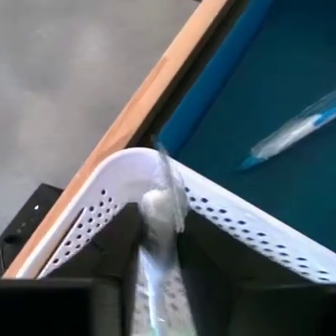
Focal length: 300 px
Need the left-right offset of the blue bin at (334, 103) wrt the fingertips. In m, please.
right by 0.140 meters
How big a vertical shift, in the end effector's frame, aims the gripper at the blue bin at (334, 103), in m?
up by 0.027 meters
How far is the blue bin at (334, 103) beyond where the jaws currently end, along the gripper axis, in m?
0.128 meters
